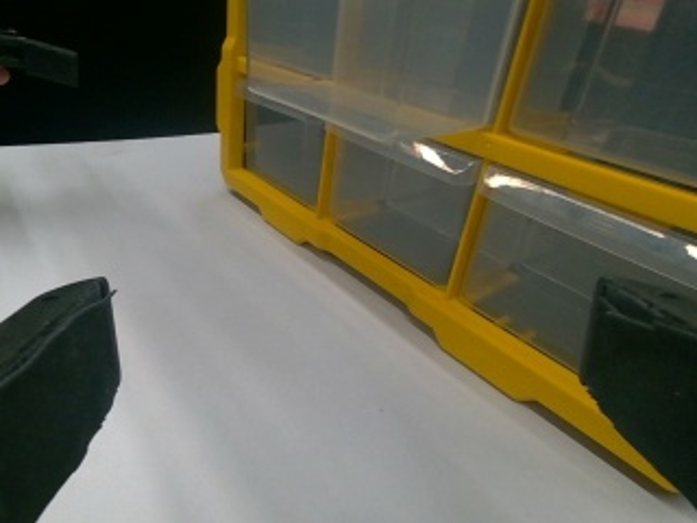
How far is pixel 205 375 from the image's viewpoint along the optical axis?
0.757ft

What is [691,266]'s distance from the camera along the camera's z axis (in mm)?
180

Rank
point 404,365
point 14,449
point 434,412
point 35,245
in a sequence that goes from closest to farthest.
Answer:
point 14,449
point 434,412
point 404,365
point 35,245

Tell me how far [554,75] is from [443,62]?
2.19 inches

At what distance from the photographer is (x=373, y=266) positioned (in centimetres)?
31.2

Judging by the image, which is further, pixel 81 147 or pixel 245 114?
pixel 81 147

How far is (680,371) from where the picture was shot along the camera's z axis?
74mm

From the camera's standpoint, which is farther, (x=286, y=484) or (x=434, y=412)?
(x=434, y=412)

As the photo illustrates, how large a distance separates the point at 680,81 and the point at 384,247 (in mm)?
174

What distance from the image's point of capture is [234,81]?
38.7 centimetres

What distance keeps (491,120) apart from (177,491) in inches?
8.35

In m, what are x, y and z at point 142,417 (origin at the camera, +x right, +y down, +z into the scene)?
(-0.092, 0.070, 0.202)

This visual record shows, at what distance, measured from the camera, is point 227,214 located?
15.48 inches

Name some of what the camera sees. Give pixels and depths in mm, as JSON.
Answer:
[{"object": "cabinet", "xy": [499, 184], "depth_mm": 230}]

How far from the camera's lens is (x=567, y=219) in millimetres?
210

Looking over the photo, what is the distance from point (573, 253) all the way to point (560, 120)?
60 millimetres

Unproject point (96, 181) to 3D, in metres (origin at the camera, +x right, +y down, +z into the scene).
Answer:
(-0.231, -0.073, 0.413)

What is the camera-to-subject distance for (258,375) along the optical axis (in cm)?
23.8
